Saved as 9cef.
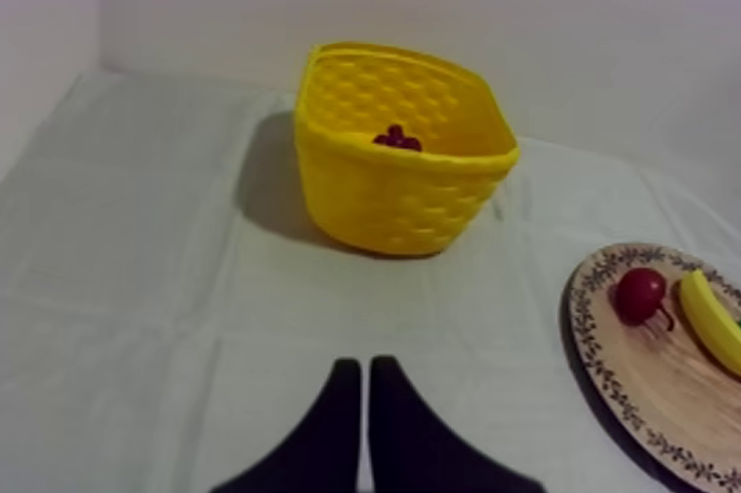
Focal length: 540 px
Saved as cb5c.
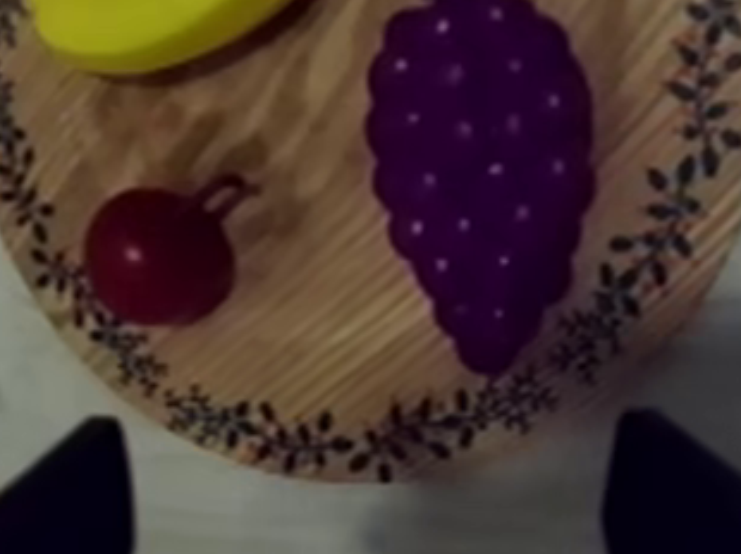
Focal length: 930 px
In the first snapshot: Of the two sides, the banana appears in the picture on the right.
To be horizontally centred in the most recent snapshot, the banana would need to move right.
